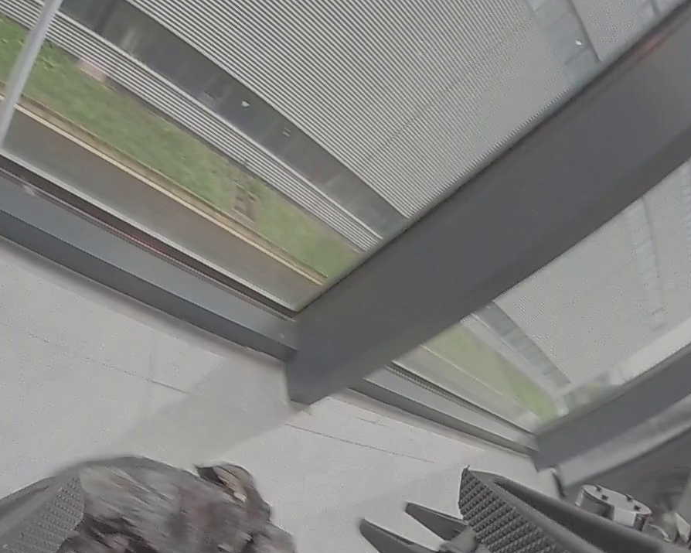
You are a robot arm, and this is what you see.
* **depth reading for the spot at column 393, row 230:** 682 mm
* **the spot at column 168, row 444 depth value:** 470 mm
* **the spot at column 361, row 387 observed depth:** 879 mm
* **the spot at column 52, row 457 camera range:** 341 mm
